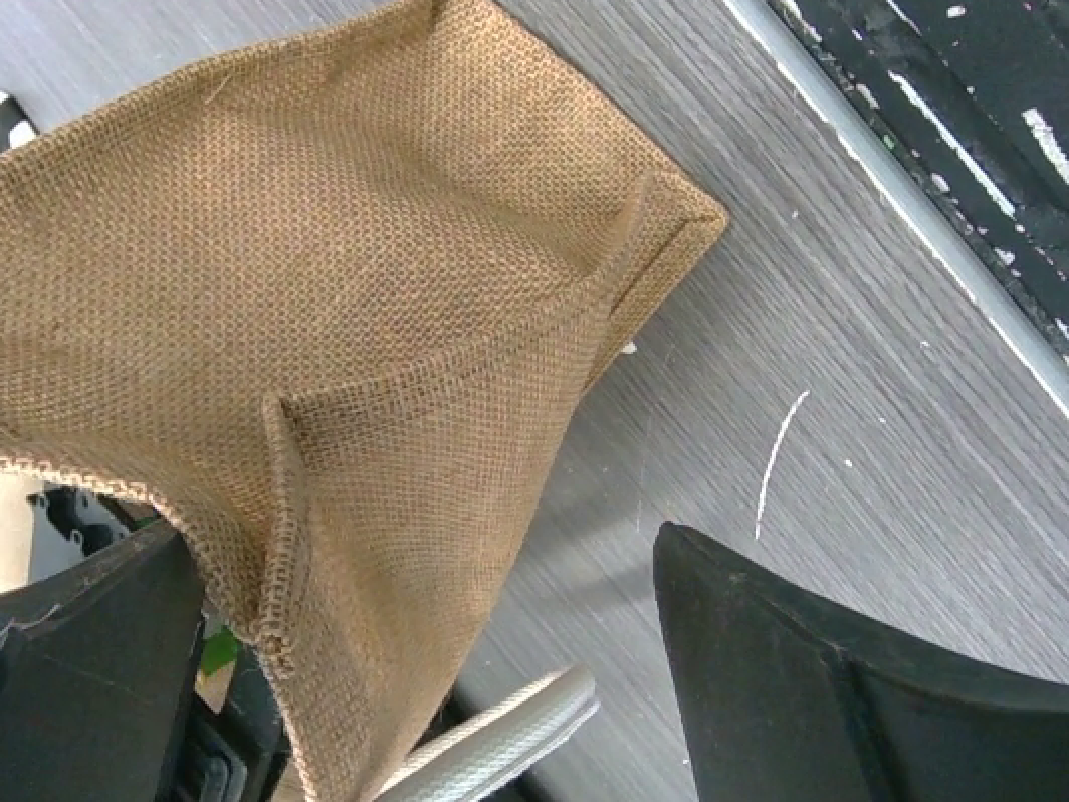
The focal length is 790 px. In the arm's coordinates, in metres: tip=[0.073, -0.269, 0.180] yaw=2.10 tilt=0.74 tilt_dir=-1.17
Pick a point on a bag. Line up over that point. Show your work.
Bag: at (302, 300)
Going straight down, the gripper lands at: (813, 203)
Offset right in the picture ≈ -0.082 m
Offset up in the picture ≈ -0.007 m
Picture right, in the arm's axes = (cos(yaw), sin(yaw)) = (cos(2.10), sin(2.10)) = (-0.505, 0.863)
Picture up, in the arm's axes = (-sin(yaw), cos(yaw)) = (-0.863, -0.505)
Move = offset right × picture right + offset up × picture up = -0.082 × (-0.505, 0.863) + (-0.007) × (-0.863, -0.505) = (0.047, -0.067) m
Target = tip + move = (0.073, -0.269) + (0.047, -0.067) = (0.120, -0.336) m
Length of the move = √(0.047² + (-0.067)²) = 0.082 m
Lined up before the move (within 0.02 m)? 0.082 ≥ 0.02, so no
